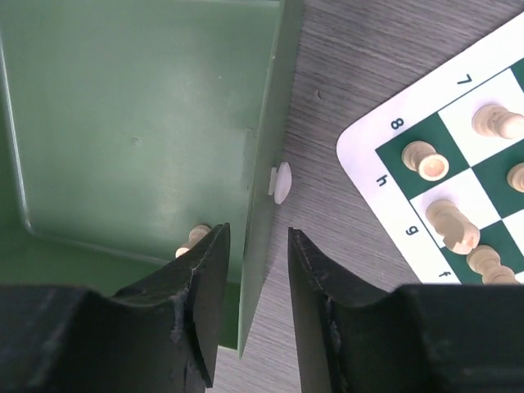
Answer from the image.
Depth of the board near (434,110) from the viewer, in millimeters? Leave out the unit.
Answer: 169
Depth of the small cream wooden pawn near (461,235) from the viewer, in millimeters? Leave out the unit.
Answer: 153
Depth of the green tray near (144,114) from the viewer, in millimeters? Leave out the unit.
Answer: 202
open gripper how much for the small cream wooden pawn near (461,235), in millimeters? Leave out the unit.
Answer: 14
